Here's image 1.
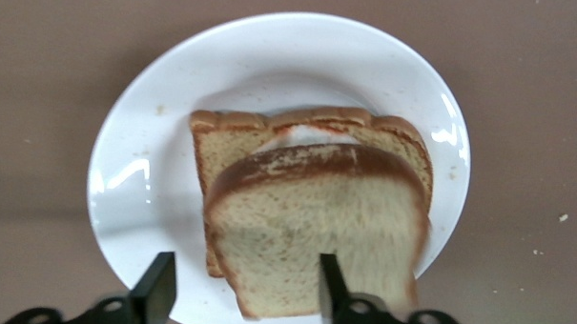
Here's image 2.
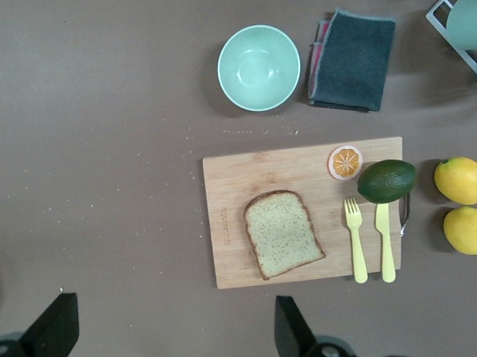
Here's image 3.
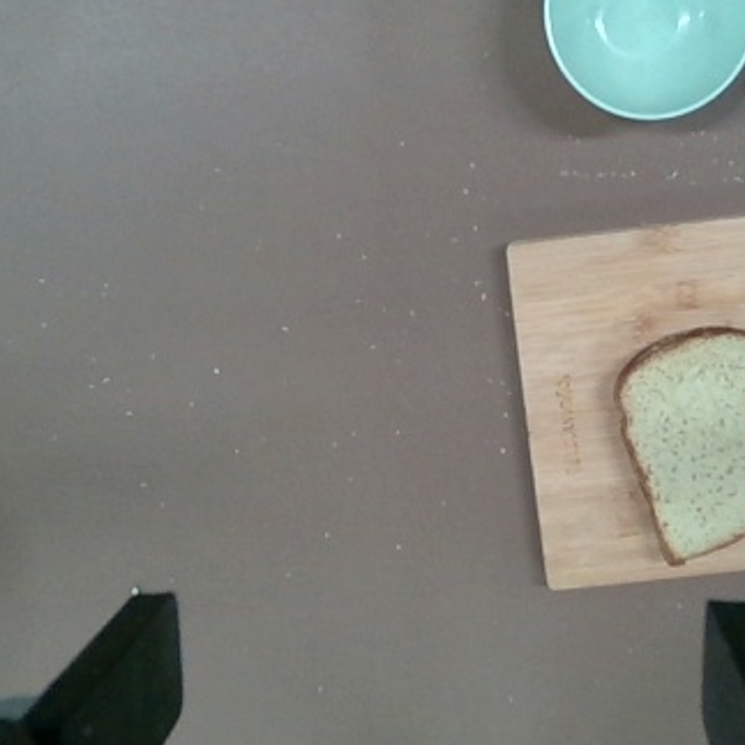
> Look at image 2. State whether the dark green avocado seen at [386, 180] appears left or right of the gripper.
For the dark green avocado seen at [386, 180], it's right.
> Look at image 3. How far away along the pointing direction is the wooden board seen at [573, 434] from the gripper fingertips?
Close to 16.3 in.
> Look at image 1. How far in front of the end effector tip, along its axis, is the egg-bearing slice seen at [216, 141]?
Around 1.7 in forward.
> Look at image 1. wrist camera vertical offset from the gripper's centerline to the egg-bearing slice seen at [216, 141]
Move 2.1 in up.
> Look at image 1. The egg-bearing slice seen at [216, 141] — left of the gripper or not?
Yep.
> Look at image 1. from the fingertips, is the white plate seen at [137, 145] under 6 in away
Yep.
